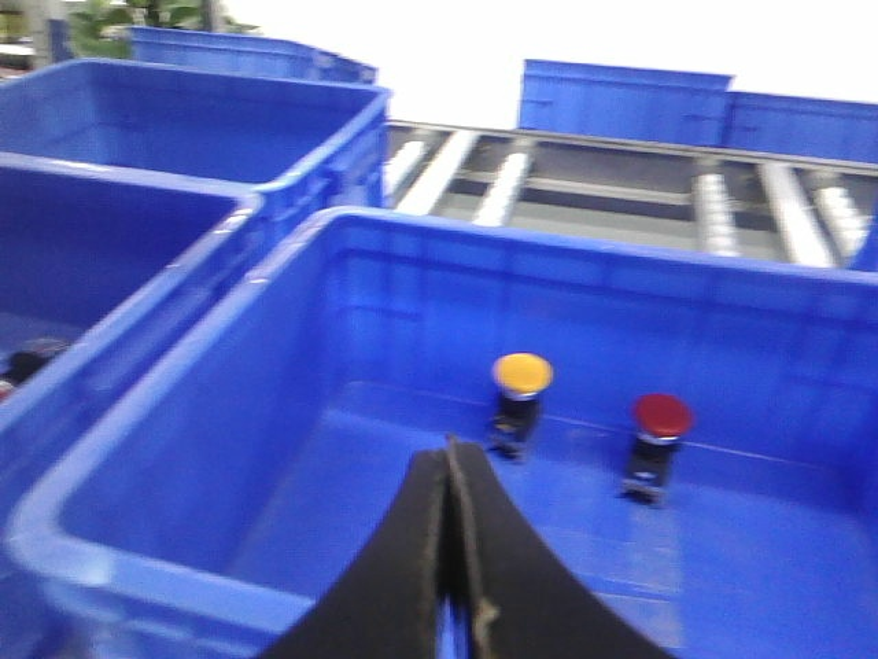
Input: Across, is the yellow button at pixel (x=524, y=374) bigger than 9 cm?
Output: No.
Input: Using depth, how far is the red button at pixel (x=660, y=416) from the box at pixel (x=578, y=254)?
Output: About 12.3 cm, straight-line.
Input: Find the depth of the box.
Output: Roughly 47.4 cm from the viewpoint.
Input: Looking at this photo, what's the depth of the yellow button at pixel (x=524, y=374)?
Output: Maybe 48.5 cm.
